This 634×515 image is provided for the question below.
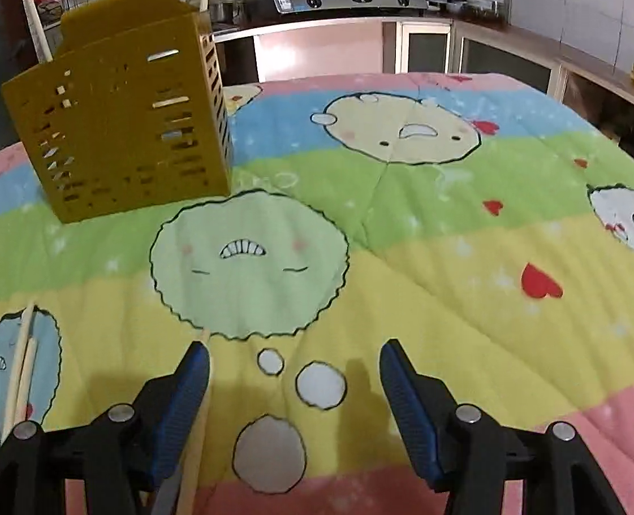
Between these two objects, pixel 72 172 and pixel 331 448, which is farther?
pixel 72 172

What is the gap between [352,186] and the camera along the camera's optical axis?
23.1 cm

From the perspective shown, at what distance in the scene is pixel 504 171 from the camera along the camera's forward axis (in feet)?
0.765

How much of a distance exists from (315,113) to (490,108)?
0.192 metres

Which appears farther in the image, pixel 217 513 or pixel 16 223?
pixel 16 223

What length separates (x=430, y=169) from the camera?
24.0 cm

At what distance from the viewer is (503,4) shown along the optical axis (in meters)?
1.290

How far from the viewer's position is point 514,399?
0.403ft

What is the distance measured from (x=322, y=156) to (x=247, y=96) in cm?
16.4

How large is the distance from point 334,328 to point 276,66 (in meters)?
1.147

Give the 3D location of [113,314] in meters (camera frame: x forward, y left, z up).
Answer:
(0.163, 0.109, -0.031)

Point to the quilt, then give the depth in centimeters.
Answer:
(461, 245), 18.6 centimeters

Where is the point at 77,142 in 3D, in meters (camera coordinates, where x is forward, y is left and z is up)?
(0.189, 0.164, 0.080)

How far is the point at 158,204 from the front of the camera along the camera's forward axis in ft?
0.771

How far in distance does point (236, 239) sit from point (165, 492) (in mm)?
140

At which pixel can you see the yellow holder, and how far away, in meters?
[122, 109], 0.183 meters

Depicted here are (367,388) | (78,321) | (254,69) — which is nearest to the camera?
(367,388)

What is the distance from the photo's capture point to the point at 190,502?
0.334 ft

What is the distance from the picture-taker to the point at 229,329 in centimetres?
15.8
